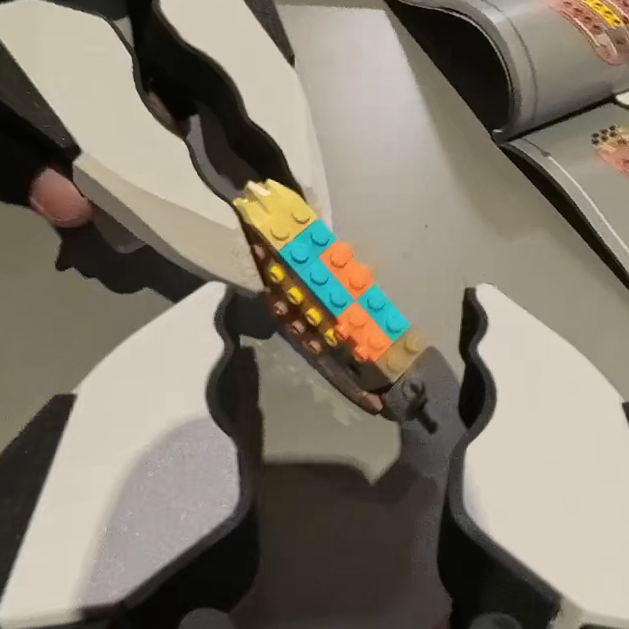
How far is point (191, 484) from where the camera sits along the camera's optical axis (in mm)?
77

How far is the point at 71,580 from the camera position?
66mm

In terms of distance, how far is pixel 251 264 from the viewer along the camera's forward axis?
155mm

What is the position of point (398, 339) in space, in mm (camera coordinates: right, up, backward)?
(25, -7, -154)

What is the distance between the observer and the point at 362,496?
17.5 cm

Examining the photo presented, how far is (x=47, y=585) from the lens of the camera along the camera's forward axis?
0.214ft

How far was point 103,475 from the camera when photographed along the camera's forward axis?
7.9 centimetres

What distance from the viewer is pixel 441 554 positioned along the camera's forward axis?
77 mm

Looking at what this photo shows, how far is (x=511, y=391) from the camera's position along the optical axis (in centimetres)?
9.2

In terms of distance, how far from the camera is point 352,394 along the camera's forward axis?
0.178m

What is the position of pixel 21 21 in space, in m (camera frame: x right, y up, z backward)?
(-0.070, 0.071, -0.144)
